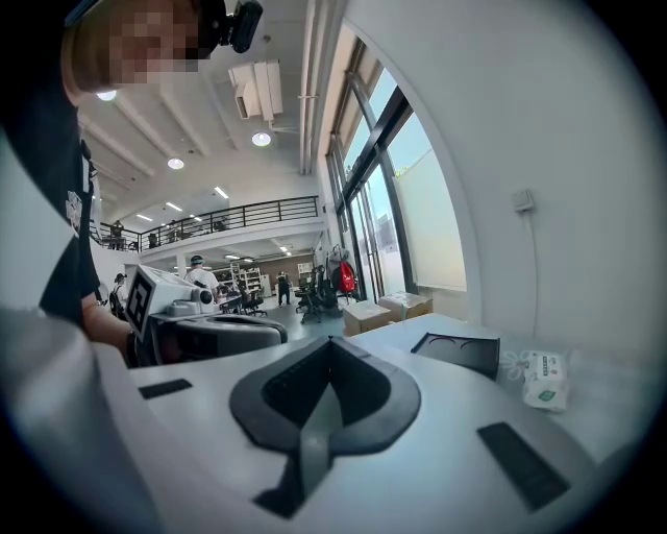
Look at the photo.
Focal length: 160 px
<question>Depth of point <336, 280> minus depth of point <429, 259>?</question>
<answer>1.86 meters</answer>
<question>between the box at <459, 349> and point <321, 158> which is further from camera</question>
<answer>point <321, 158></answer>
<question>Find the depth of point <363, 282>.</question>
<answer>3.28 meters</answer>
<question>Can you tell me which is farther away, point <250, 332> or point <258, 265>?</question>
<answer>point <258, 265></answer>
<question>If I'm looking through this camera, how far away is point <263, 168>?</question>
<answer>4.65 meters</answer>
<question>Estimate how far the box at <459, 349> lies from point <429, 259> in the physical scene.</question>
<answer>1.30 meters</answer>
